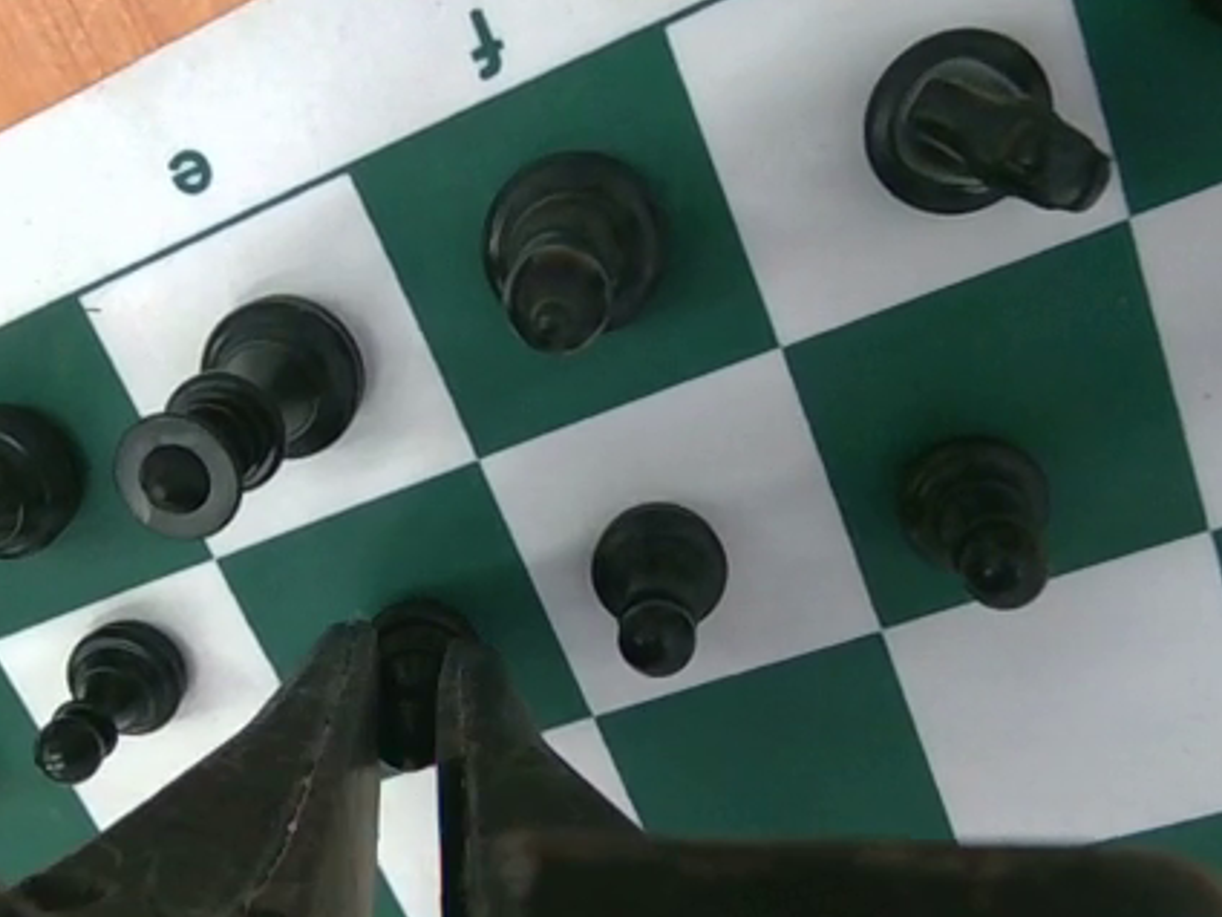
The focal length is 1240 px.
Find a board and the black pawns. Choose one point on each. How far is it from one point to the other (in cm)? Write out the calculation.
Board: at (1096, 344), depth: about 13.2 cm
Black pawns: at (658, 581), depth: about 14.2 cm
Offset in the image plane: about 5.2 cm
Depth offset = 14.2 - 13.2 = 1.0 cm
Straight-line distance = sqrt(offset in the image plane^2 + depth offset^2) = sqrt(5.2^2 + 1.0^2) = 5.3 cm
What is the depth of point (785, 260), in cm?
13.4
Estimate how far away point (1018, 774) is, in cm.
15.2
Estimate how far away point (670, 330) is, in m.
0.138
